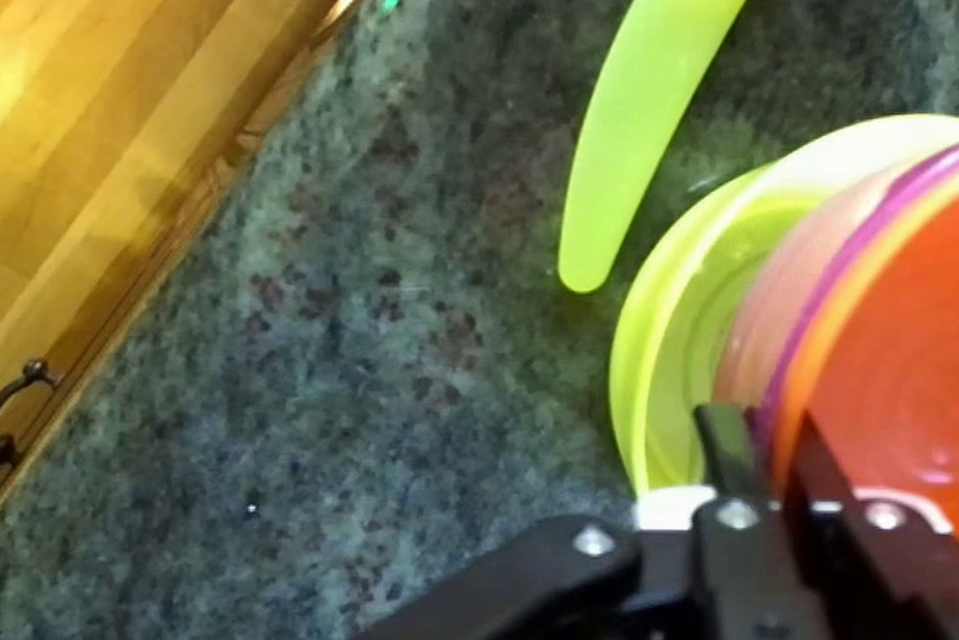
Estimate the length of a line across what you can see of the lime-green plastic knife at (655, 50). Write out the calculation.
Real size ≈ 2.2 cm
Opposite edges: (617, 30), (701, 75)
Size in pixels = √((701 − 617)² + (75 − 30)²) = 95 px
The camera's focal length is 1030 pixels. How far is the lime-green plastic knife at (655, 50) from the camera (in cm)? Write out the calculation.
Depth = focal length × real size ÷ size in pixels = 1030 × 2.2 ÷ 95 = 23.9 cm
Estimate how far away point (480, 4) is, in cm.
21.7
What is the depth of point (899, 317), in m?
0.202
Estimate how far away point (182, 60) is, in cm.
104.0
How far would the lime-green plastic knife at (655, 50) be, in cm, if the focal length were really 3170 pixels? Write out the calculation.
Depth = focal length × real size ÷ size in pixels = 3170 × 2.2 ÷ 95 = 73.4 cm
